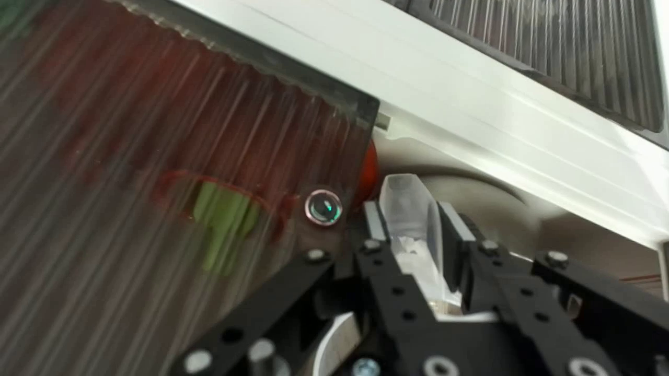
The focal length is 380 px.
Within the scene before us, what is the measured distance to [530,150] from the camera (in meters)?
0.19

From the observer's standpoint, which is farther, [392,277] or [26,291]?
[26,291]

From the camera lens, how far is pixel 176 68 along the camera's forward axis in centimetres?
16.2

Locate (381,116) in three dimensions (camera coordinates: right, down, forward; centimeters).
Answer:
(2.2, -3.5, 18.5)

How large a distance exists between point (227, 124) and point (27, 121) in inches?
2.77

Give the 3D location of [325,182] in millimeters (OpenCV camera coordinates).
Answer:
(-4, -3, 164)

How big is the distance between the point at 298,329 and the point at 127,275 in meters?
0.07

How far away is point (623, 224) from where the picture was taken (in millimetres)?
202

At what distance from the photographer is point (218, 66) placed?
167mm

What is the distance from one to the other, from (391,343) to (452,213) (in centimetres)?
8.7

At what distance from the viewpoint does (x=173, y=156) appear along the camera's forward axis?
15.1 centimetres

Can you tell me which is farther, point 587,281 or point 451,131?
point 451,131

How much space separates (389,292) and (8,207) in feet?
0.43

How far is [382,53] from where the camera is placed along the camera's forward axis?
0.18 meters

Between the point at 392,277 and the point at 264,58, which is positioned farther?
the point at 264,58

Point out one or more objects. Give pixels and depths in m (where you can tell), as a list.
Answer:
- round stud [323,208]: 0.155 m
- clear jug [410,207]

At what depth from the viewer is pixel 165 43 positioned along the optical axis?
0.537 feet

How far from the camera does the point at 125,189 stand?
0.14m
